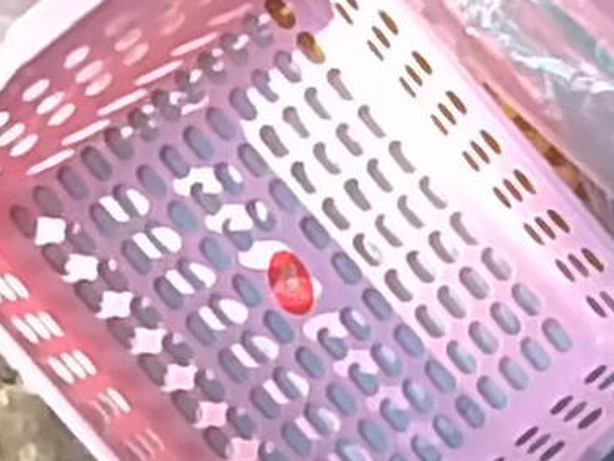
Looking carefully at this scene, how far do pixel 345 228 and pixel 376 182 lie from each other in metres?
0.03

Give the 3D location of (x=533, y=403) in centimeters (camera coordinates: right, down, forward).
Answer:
(11.5, 8.8, 64.4)

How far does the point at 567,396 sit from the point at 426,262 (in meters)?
0.10

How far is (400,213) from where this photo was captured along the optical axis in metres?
0.66

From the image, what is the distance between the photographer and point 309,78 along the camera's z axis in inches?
26.03

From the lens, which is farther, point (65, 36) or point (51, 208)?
point (51, 208)

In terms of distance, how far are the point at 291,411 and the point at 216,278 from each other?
0.251ft

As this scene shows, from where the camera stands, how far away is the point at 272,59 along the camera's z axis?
66.2cm

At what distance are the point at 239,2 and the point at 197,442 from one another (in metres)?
0.22

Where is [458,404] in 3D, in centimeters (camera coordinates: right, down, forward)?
(7.7, 8.9, 64.9)

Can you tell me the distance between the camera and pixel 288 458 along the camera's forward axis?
645mm

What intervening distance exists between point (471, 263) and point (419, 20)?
0.451 ft

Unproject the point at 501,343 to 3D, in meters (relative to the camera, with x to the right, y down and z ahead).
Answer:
(0.099, 0.058, 0.652)

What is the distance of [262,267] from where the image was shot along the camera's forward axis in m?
0.65

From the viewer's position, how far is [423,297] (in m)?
0.65

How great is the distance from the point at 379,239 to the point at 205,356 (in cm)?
10.5

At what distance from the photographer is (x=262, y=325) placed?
2.135 ft

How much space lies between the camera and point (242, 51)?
662 millimetres

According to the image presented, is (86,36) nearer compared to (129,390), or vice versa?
(86,36)

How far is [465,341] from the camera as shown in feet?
2.13
